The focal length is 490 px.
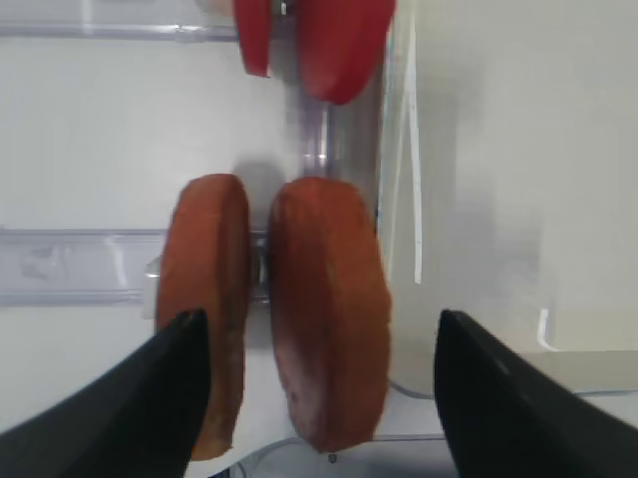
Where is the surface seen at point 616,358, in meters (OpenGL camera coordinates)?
(0.144, -0.069, -0.239)

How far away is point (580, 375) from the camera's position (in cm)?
23.3

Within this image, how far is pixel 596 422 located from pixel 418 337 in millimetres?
168

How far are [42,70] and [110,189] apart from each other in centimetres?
5.6

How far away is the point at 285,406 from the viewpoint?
23.9 centimetres

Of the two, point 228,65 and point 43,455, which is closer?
point 43,455

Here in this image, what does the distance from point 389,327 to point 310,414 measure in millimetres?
47

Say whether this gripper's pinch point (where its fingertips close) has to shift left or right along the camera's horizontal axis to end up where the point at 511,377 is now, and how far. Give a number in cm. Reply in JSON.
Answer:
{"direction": "right", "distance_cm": 3.2}

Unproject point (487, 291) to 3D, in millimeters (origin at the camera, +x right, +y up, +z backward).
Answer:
(80, -35, -234)

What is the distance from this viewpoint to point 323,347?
0.140 metres

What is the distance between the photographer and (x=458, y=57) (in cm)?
21.4

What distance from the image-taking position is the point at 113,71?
209mm

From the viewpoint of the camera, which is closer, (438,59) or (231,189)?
(231,189)

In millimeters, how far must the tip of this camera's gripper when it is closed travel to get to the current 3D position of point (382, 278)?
25

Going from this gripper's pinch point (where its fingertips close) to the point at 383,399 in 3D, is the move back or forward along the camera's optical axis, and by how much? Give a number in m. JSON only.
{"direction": "forward", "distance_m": 0.019}

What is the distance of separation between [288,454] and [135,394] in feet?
1.008

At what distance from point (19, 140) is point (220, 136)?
3.35 inches

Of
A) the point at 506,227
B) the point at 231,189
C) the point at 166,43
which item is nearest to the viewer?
the point at 231,189

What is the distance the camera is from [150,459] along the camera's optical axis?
8.3cm

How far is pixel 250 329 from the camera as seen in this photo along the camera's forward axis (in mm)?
232

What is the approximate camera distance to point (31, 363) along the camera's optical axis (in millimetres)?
227

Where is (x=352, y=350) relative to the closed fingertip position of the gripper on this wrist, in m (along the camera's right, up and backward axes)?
(0.008, -0.008, -0.012)

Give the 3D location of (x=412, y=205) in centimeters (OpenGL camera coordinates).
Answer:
(4.2, 0.5, -22.4)

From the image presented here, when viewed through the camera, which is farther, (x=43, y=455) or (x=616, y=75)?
(x=616, y=75)

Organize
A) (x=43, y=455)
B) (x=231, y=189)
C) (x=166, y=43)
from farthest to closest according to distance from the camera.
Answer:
(x=166, y=43)
(x=231, y=189)
(x=43, y=455)

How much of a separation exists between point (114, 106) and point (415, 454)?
0.222m

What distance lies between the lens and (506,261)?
23.1 cm
